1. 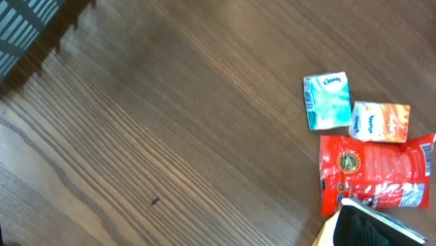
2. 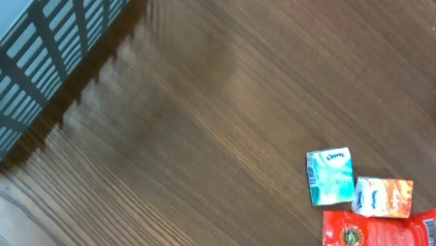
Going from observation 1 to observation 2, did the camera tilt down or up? up
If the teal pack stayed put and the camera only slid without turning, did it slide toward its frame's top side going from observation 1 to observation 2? yes
